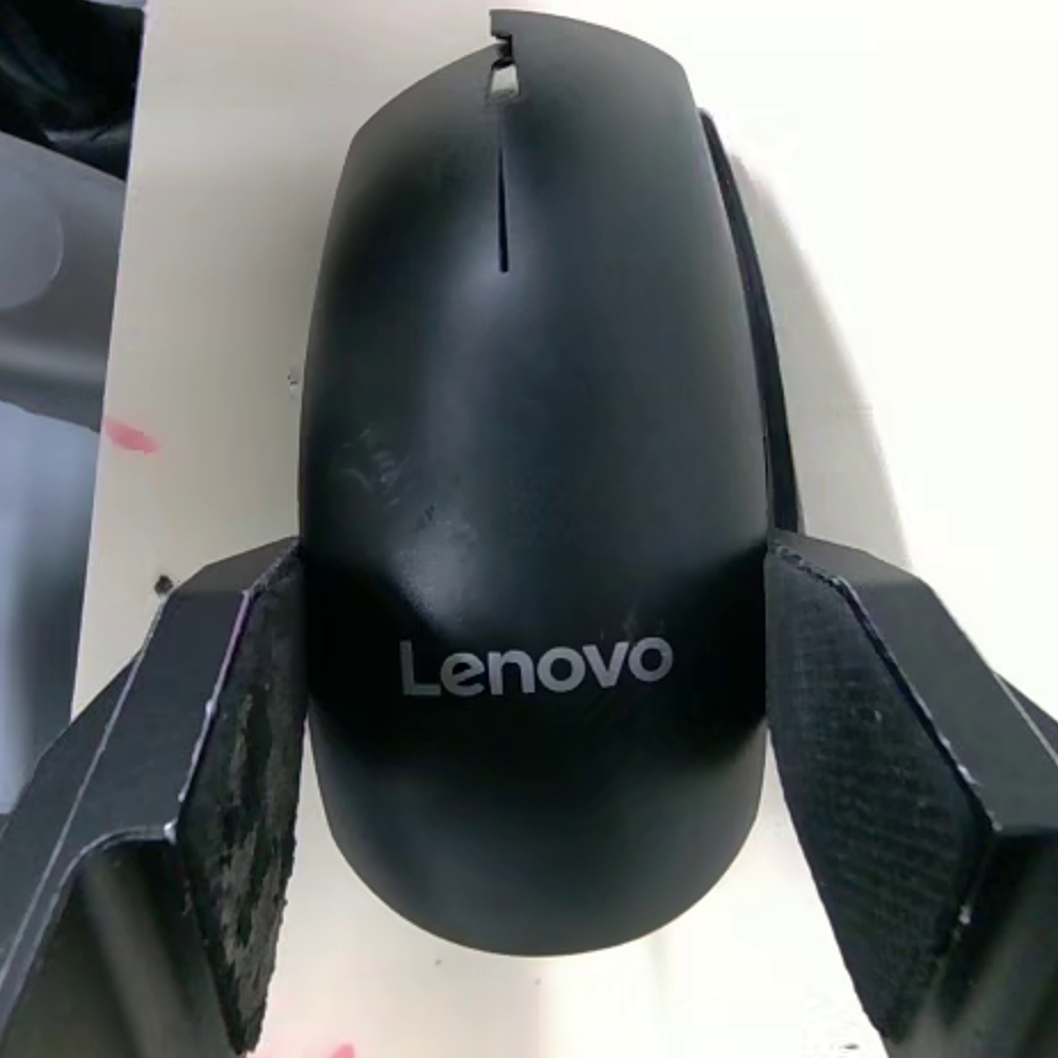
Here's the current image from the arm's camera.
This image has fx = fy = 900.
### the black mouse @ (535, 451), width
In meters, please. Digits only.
0.051

